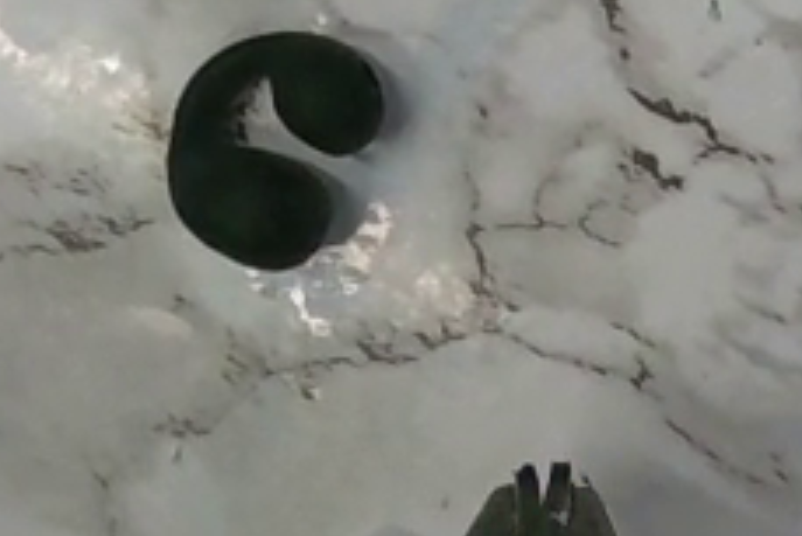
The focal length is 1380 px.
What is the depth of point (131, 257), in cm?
16.8
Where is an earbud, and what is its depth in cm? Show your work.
Position in the image: (250, 201)
Edges: (217, 250), (316, 37)
Span in the image = √((316 - 217)² + (250 - 37)²) = 235 px
True span ≈ 2.6 cm
Depth = focal length × true span / span in the image = 1380 × 2.6 / 235 = 15.3 cm
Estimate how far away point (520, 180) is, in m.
0.158
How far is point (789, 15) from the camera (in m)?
0.150
